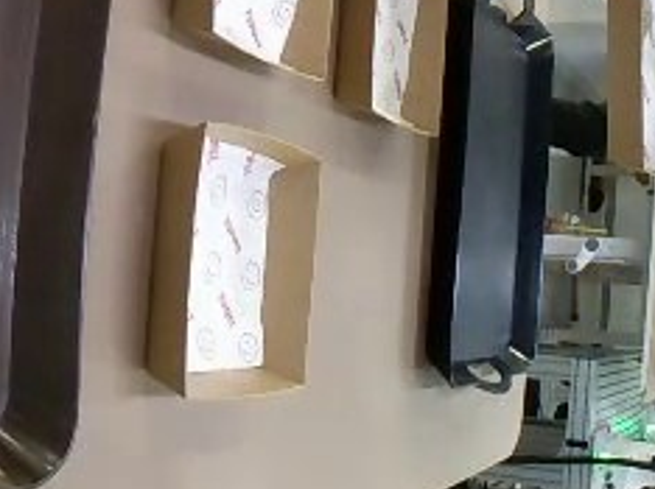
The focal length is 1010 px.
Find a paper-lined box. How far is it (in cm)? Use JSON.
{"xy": [236, 222], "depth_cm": 59.4}
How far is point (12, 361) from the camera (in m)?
0.422
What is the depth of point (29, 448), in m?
0.416
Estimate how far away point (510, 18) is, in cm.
100.6
